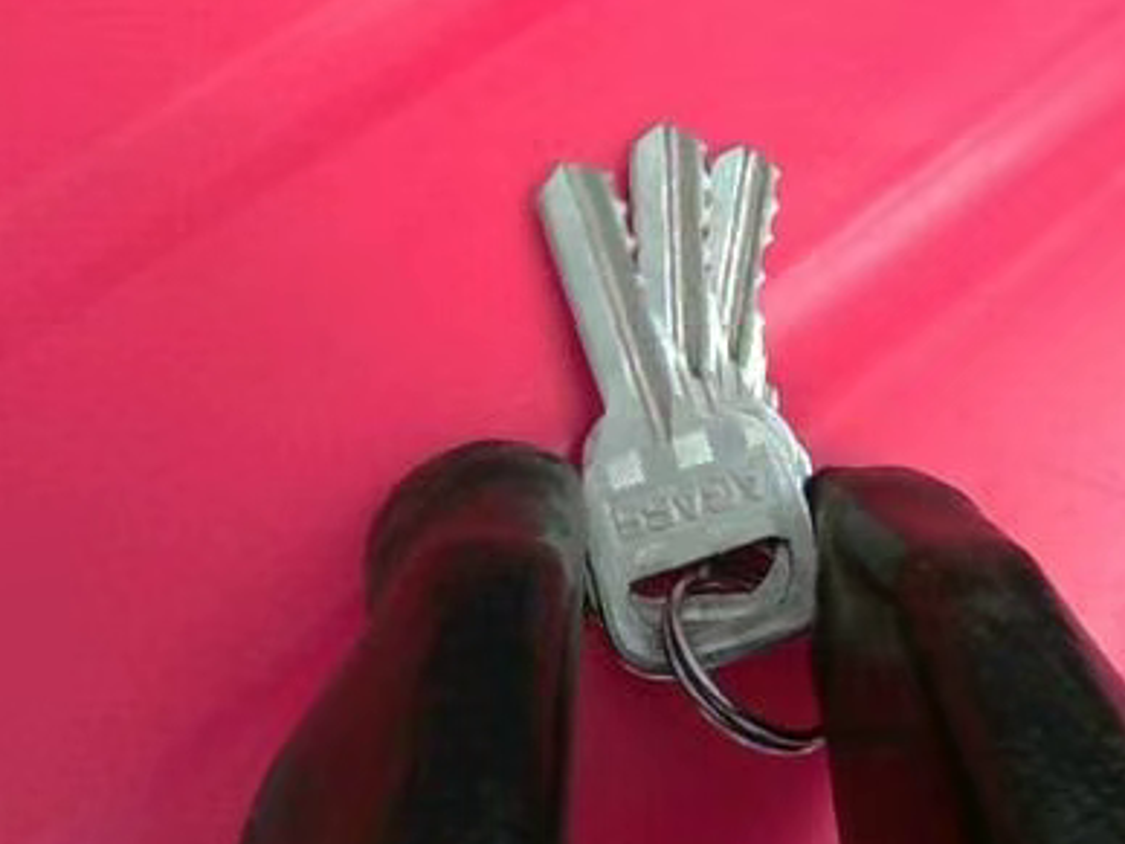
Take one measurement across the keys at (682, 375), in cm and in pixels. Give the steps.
Actual size ≈ 4.9 cm
Opposite edges: (649, 132), (723, 663)
Size in the image = sqrt((723 - 649)^2 + (663 - 132)^2) = 536 px
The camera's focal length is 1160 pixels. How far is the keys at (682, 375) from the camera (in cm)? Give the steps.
Depth = focal length * actual size / size in the image = 1160 * 4.9 / 536 = 10.6 cm
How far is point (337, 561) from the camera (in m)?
0.102
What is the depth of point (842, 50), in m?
0.117
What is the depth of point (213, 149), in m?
0.106
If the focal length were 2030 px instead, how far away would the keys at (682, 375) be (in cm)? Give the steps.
Depth = focal length * actual size / size in the image = 2030 * 4.9 / 536 = 18.6 cm
